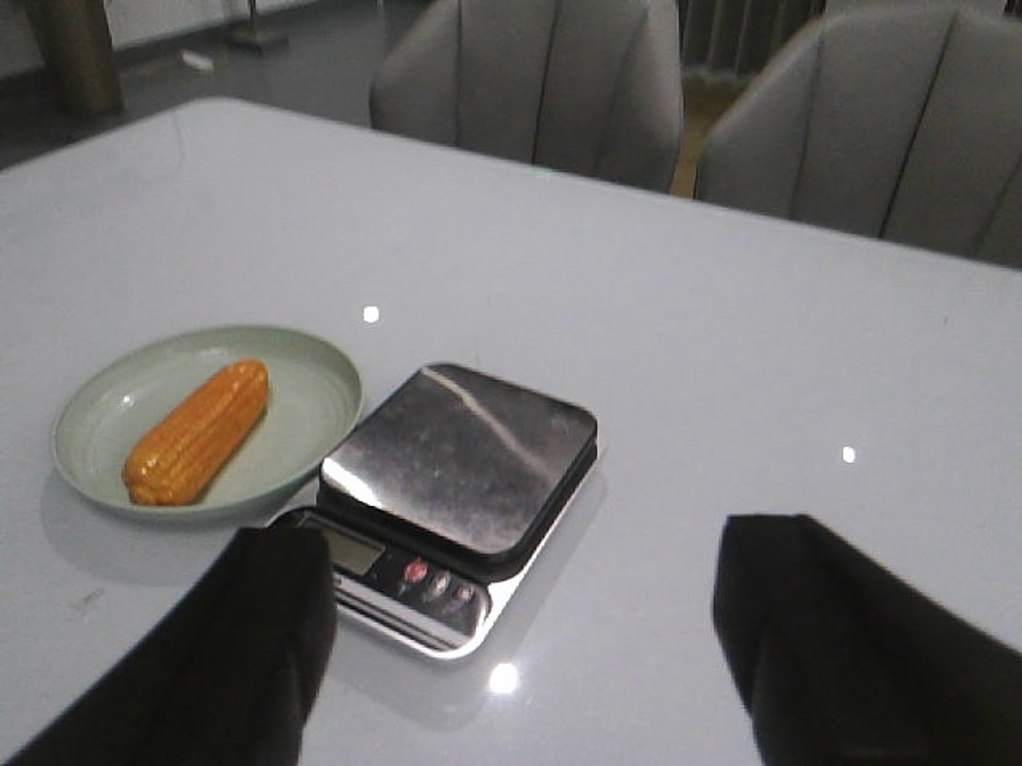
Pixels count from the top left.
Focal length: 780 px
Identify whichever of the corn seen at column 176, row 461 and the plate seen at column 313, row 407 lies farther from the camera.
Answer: I think the plate.
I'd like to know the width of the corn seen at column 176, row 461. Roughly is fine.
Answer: It measures about 5 centimetres.
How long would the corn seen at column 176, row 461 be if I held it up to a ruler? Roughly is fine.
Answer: It comes to about 12 centimetres.
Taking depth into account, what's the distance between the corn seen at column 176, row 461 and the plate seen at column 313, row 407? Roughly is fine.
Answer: approx 12 centimetres
